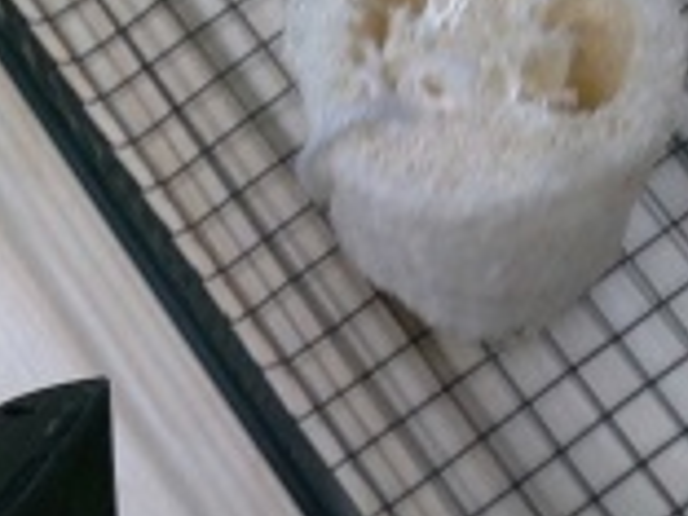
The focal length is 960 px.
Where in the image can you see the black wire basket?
(209,341)

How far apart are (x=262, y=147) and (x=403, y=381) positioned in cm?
6.5

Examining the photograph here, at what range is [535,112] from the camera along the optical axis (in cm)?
14.1

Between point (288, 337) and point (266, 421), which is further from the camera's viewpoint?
point (288, 337)

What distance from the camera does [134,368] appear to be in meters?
0.222

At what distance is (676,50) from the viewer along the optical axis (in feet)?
0.486

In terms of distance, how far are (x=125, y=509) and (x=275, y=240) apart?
0.232 feet

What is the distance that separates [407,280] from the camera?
0.534 ft

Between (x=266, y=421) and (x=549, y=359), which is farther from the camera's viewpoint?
(x=549, y=359)

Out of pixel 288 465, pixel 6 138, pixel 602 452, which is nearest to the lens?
pixel 288 465

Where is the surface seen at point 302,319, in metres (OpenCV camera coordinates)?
(-0.009, 0.015, 0.221)

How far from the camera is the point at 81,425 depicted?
0.088m

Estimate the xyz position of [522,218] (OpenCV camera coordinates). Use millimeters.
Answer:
(26, -6, 141)

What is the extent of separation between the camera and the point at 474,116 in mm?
142

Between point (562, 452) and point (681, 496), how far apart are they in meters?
0.028

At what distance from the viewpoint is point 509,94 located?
14.3 cm

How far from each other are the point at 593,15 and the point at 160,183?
0.116 meters

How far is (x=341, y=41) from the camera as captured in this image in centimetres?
14.6
